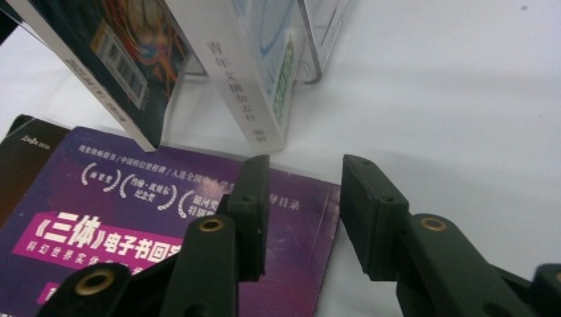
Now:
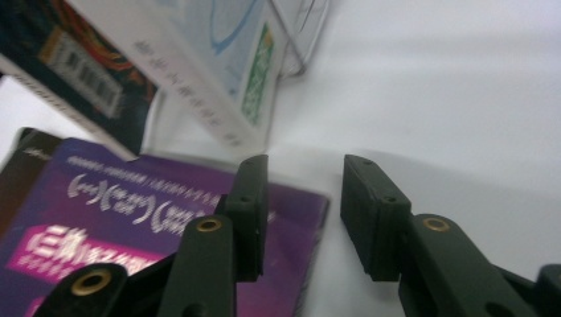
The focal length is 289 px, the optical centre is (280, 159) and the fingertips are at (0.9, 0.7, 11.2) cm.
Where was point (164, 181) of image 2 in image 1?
[187, 172]
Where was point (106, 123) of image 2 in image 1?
[134, 113]
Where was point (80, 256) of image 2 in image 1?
[99, 241]
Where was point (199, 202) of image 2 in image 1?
[225, 191]
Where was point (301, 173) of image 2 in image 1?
[317, 167]
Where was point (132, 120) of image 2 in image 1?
[154, 113]
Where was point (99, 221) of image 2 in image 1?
[117, 208]
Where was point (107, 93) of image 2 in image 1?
[137, 85]
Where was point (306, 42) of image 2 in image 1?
[324, 55]
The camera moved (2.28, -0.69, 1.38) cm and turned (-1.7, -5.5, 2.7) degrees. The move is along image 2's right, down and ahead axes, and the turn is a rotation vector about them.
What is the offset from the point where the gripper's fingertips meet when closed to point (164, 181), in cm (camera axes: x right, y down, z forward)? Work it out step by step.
Same point in image 1: (187, 172)
Lens distortion: small
Without the rotation = (187, 172) rotated by (1.7, 5.5, -2.7) degrees = (217, 167)
Parallax in x = 217 − 164 = 53 px
Pixels from centre = 217 − 280 = -63 px
Depth = (focal length × move right − pixels from centre × move ahead) ÷ parallax = (289 × 2.28 − (-63) × 1.38) ÷ 53 = (658.92 − (-86.94)) ÷ 53 = 745.86 ÷ 53 = 14.1 cm
Right of the camera = (x − centre x) × depth ÷ focal length = (164 − 280) × 14.1 ÷ 289 = -5.7 cm
Down from the camera = (y − centre y) × depth ÷ focal length = (181 − 159) × 14.1 ÷ 289 = 1.1 cm
Offset = (right, down, depth) − fingertips = (-5.7, 1.1, 14.1) − (0.9, 0.7, 11.2) = (-6.6, 0.4, 2.9) cm
Would closing now pinch that exact spot? no
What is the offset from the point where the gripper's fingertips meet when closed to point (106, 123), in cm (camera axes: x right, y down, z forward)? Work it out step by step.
Same point in image 1: (134, 113)
Lens distortion: small
Without the rotation = (134, 113) rotated by (1.7, 5.5, -2.7) degrees = (165, 112)
Parallax in x = 165 − 106 = 59 px
Pixels from centre = 165 − 280 = -115 px
Depth = (focal length × move right − pixels from centre × move ahead) ÷ parallax = (289 × 2.28 − (-115) × 1.38) ÷ 59 = (658.92 − (-158.7)) ÷ 59 = 817.62 ÷ 59 = 13.9 cm
Right of the camera = (x − centre x) × depth ÷ focal length = (106 − 280) × 13.9 ÷ 289 = -8.4 cm
Down from the camera = (y − centre y) × depth ÷ focal length = (123 − 159) × 13.9 ÷ 289 = -1.7 cm
Offset = (right, down, depth) − fingertips = (-8.4, -1.7, 13.9) − (0.9, 0.7, 11.2) = (-9.3, -2.4, 2.7) cm
Would closing now pinch that exact spot? no
